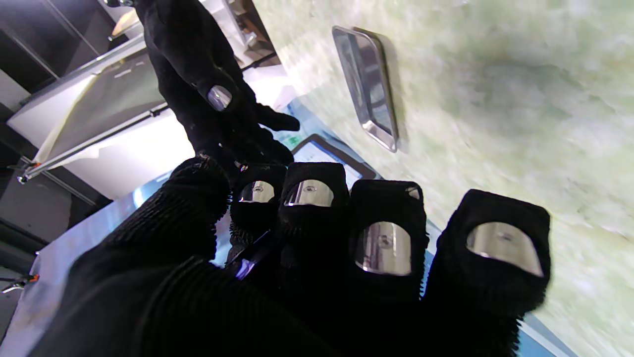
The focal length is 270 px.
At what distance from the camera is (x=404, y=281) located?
0.066m

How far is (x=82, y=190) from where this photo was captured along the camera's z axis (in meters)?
3.058

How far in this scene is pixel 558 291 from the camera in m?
0.312

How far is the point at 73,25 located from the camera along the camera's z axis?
375.7 centimetres

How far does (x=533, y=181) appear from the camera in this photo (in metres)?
0.260

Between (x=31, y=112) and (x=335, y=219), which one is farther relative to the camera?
(x=31, y=112)

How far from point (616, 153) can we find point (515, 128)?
0.073 m

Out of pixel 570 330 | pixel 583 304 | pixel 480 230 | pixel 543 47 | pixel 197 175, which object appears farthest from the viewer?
pixel 570 330

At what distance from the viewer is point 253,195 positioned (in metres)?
0.107

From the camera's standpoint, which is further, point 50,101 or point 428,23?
point 50,101

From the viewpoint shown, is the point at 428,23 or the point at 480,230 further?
the point at 428,23

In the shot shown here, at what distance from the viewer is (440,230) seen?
505 mm

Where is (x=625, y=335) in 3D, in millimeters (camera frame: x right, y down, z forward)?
(309, 157, 260)

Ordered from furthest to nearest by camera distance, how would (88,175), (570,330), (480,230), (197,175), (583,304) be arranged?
1. (88,175)
2. (570,330)
3. (583,304)
4. (197,175)
5. (480,230)

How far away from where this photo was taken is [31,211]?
8.492 ft

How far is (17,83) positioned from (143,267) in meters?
5.144

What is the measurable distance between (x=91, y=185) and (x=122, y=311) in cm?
384.2

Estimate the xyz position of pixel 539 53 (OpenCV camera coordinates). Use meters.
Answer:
(0.164, -0.090, 0.195)

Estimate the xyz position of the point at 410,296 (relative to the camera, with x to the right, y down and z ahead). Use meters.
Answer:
(0.024, 0.030, 0.068)

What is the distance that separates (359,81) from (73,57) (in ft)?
16.555

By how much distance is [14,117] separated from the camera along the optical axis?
293.7 centimetres

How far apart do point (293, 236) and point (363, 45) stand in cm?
35.8

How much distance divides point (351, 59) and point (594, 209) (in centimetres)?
33.7
